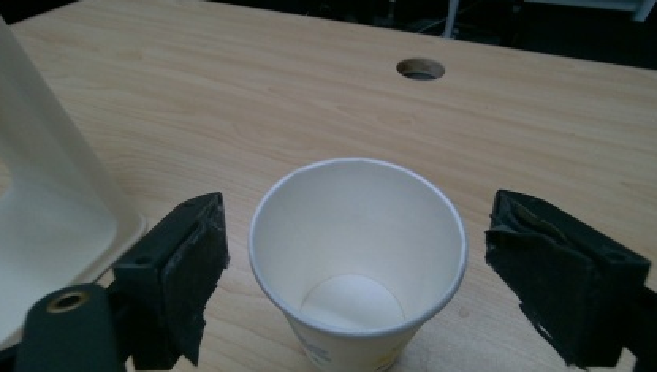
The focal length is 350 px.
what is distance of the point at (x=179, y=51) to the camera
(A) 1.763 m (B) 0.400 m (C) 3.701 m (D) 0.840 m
B
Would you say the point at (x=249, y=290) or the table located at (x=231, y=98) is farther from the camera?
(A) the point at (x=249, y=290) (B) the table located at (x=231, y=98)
B
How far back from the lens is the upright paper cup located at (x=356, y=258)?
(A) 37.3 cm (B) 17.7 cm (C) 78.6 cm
B
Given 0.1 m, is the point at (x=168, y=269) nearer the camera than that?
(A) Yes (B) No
A
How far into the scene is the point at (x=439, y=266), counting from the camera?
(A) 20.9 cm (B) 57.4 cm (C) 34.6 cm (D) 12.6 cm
D
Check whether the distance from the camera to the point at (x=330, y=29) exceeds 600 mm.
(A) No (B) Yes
A
